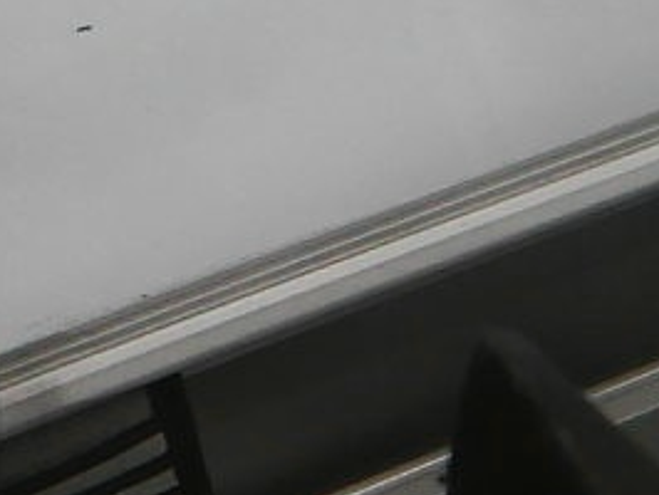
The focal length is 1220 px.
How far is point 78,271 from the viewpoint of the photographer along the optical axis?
0.274 m

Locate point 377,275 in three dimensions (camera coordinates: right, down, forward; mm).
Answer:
(11, 6, 295)

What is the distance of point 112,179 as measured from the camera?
0.871ft

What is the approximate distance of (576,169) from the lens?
0.302 metres

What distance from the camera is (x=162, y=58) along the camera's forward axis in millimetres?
255

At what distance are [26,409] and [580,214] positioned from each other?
0.139 meters

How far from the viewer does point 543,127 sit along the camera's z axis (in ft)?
0.974

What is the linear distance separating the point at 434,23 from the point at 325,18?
2.6cm

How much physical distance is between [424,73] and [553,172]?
0.045 metres

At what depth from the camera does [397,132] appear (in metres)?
0.284

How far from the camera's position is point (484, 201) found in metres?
0.299

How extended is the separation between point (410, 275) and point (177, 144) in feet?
0.221

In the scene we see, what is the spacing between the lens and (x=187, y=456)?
1.526 feet

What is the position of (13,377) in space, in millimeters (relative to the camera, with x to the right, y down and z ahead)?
(-71, 29, 278)

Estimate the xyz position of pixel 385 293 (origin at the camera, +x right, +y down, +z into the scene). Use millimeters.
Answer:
(13, 11, 299)

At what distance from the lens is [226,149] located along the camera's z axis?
0.890ft
